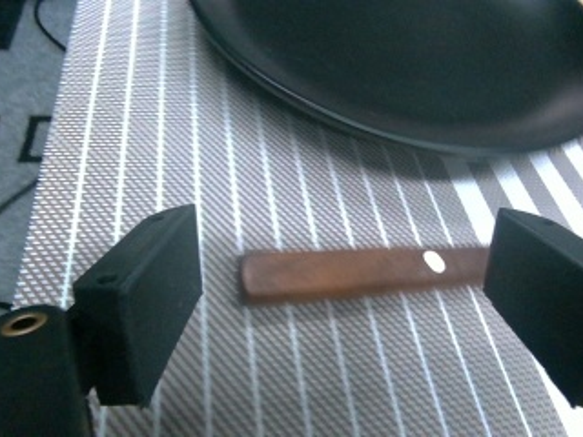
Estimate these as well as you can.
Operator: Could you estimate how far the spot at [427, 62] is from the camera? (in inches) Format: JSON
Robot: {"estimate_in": 7.6}
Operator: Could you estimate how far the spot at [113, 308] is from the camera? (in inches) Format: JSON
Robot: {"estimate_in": 2.5}
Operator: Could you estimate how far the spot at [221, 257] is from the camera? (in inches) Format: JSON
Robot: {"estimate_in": 5.1}
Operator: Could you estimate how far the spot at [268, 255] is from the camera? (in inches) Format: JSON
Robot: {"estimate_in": 4.6}
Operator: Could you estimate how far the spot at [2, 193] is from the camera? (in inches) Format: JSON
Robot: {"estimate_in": 35.4}
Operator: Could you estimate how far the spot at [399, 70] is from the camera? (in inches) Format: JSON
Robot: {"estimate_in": 7.3}
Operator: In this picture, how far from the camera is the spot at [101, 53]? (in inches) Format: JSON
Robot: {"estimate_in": 6.8}
